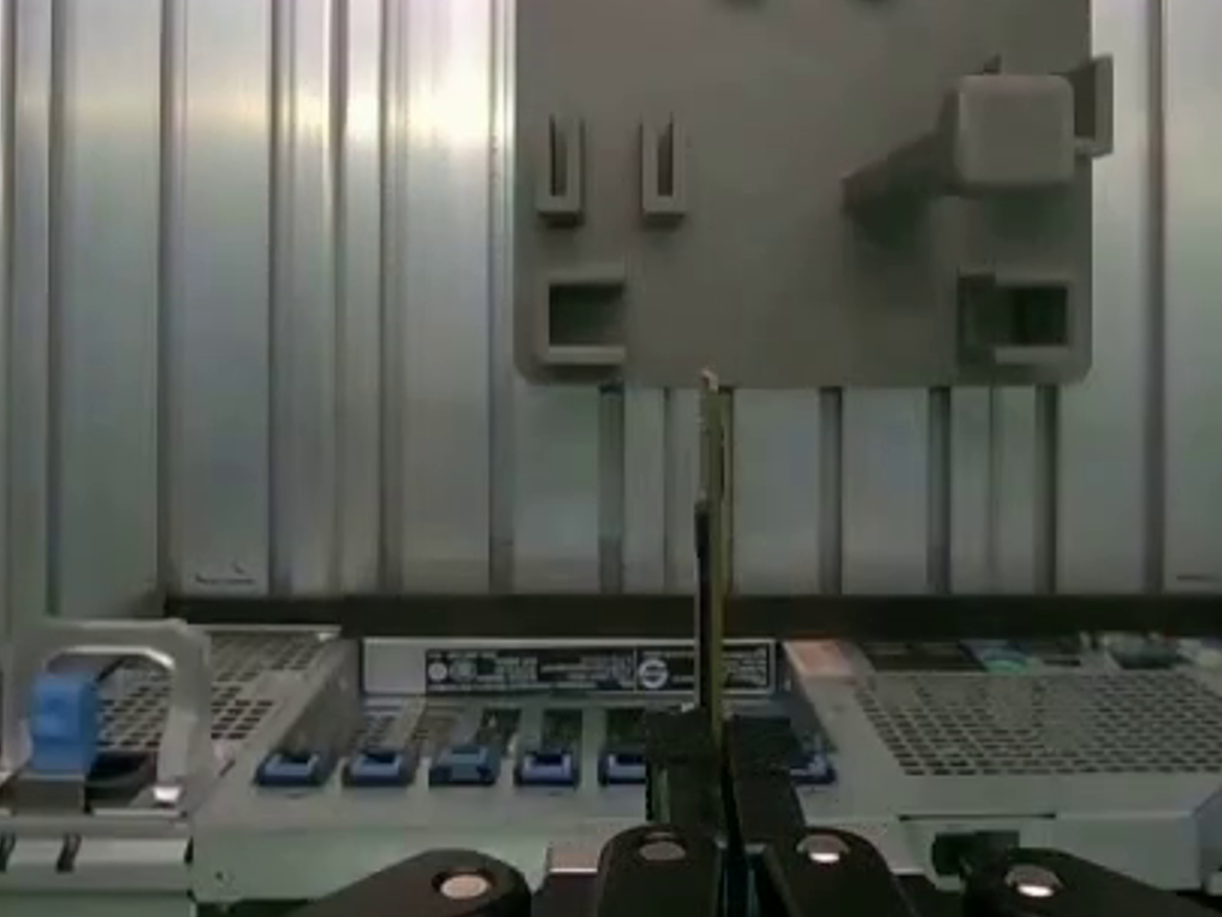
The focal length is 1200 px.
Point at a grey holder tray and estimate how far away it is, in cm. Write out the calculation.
Location: (816, 110)
Edge pixels: (517, 82), (1108, 82)
Size in the image = 1108 - 517 = 591 px
Actual size ~ 20.1 cm
Depth = focal length * actual size / size in the image = 1200 * 20.1 / 591 = 40.8 cm
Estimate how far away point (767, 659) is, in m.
0.410
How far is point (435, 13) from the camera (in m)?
0.432
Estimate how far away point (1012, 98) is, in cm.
29.1
